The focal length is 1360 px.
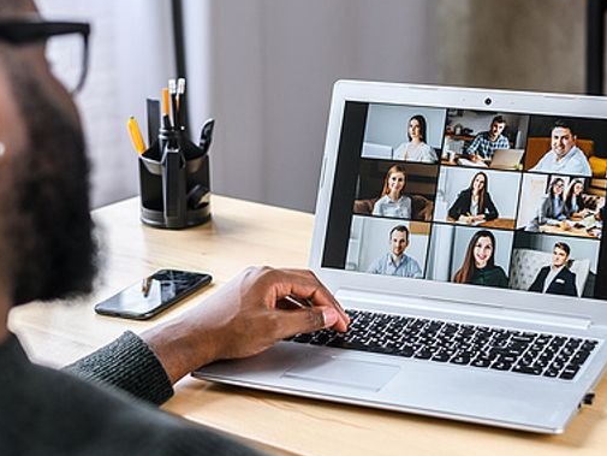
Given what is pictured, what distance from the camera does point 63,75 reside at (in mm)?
760

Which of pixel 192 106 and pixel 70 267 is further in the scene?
pixel 192 106

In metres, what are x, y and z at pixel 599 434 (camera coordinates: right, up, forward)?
(0.25, -0.17, 1.12)

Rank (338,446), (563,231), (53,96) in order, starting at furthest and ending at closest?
(563,231), (338,446), (53,96)

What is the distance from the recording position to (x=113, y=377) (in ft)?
3.96

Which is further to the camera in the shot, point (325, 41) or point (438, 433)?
point (325, 41)

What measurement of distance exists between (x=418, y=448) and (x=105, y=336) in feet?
1.32

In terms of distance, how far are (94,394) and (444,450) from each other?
0.46 m

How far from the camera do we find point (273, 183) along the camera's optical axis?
126 inches

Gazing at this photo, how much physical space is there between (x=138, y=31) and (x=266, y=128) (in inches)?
18.5

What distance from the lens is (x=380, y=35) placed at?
11.3 feet

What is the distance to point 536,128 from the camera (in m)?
1.39

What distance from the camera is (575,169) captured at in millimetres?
1366

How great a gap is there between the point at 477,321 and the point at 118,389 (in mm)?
371

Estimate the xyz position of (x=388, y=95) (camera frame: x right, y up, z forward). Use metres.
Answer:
(0.09, 0.14, 1.45)

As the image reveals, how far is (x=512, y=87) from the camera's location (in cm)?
374

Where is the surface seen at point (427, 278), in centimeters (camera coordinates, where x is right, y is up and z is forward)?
(13, -5, 141)

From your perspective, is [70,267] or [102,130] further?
[102,130]

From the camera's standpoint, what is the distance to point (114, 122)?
2855 millimetres

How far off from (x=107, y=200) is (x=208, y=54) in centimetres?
37

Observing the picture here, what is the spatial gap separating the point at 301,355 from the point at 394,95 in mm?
326

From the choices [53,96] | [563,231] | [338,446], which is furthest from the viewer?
[563,231]

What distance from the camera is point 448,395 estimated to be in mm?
1173
